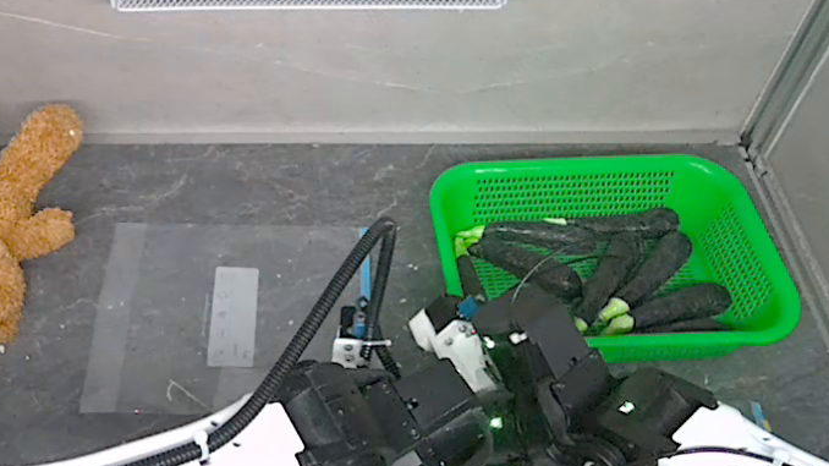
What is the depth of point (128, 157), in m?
1.219
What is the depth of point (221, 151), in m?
1.223
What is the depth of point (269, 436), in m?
0.514
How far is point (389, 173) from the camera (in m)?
1.201
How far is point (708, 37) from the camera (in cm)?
114.6
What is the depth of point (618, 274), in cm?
105.1
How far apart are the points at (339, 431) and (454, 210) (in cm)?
57.6
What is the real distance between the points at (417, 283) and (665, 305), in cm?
28.3
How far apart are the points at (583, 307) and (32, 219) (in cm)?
65.6
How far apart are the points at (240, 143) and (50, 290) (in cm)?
32.6
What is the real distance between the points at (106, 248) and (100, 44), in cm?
26.5
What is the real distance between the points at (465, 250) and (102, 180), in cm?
48.6
